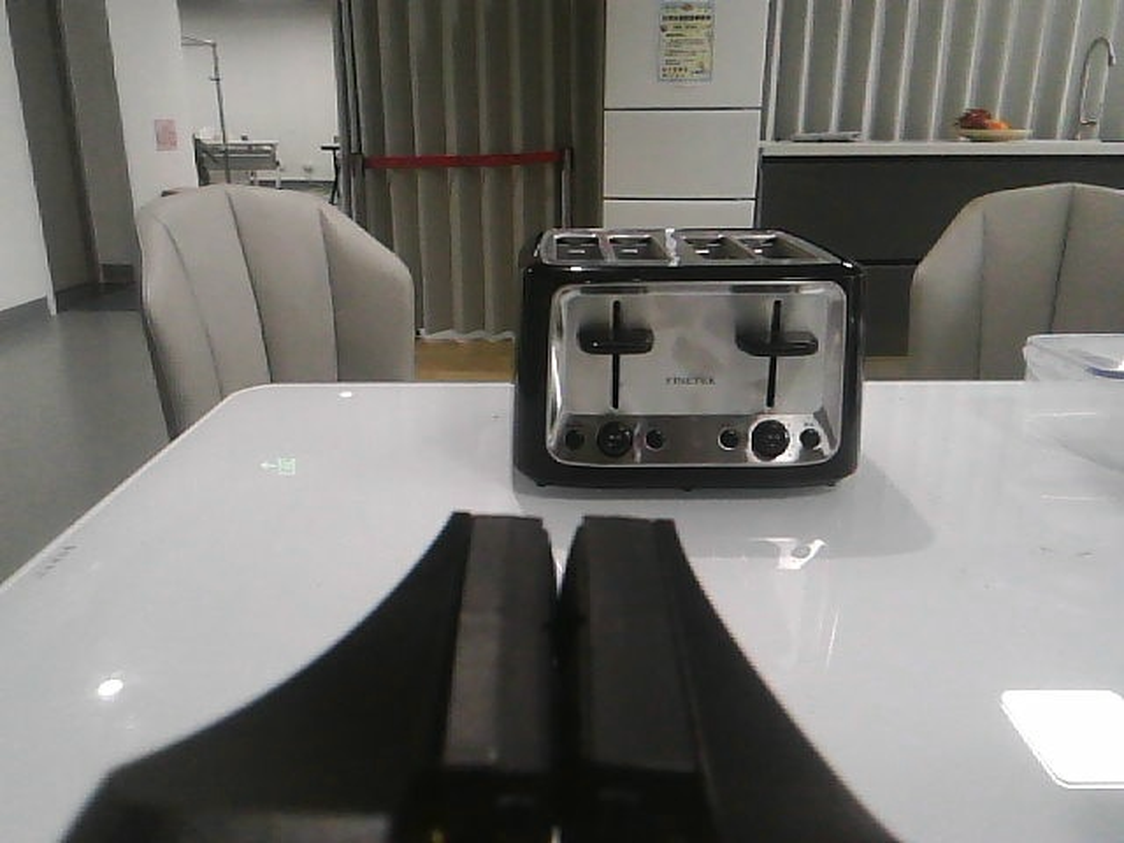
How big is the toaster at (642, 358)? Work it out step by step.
Physical size ~ 25.0 cm
Endpoints: (517, 358), (861, 358)
Size in pixels = 861 - 517 = 344 px
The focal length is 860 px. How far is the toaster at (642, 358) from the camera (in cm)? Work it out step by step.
Depth = focal length * physical size / size in pixels = 860 * 25.0 / 344 = 62.5 cm
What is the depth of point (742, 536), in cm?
59.1
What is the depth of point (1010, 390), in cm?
90.9
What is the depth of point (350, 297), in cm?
163.4
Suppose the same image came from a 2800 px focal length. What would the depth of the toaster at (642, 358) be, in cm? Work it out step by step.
Depth = focal length * physical size / size in pixels = 2800 * 25.0 / 344 = 203.5 cm
